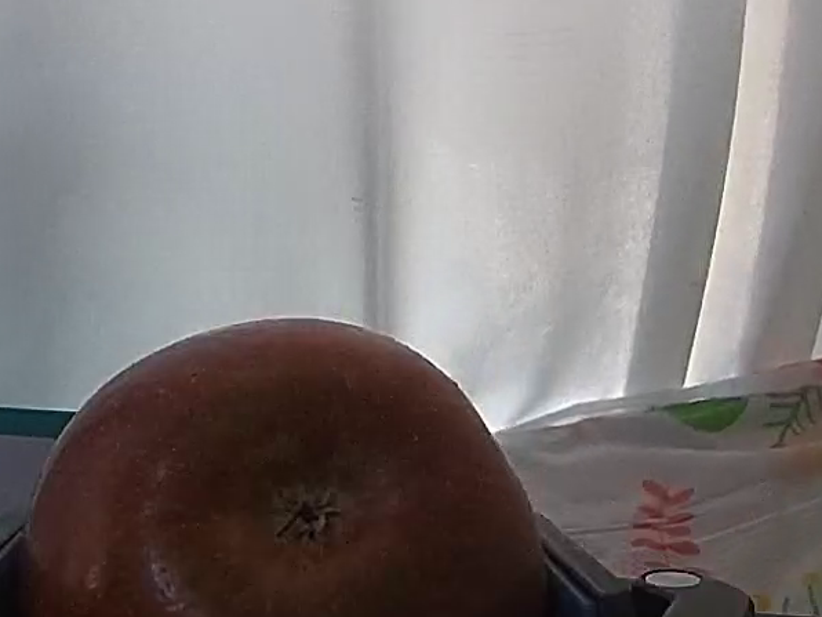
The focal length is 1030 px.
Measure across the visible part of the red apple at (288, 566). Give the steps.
Actual size ≈ 5.5 cm
Edge pixels: (26, 566), (542, 566)
Size in pixels = 542 − 26 = 516 px
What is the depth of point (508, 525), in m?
0.10
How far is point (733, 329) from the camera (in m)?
0.54
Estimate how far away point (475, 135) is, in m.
0.46
